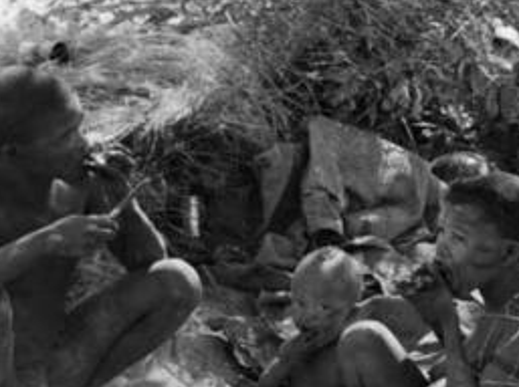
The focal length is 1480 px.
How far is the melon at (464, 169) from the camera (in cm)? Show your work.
Edge pixels: (431, 172), (487, 158)
True size ≈ 25.3 cm
Size in pixels = √((487 - 431)² + (172 - 158)²) = 58 px
Distance = focal length × true size / size in pixels = 1480 × 25.3 / 58 = 645.6 cm
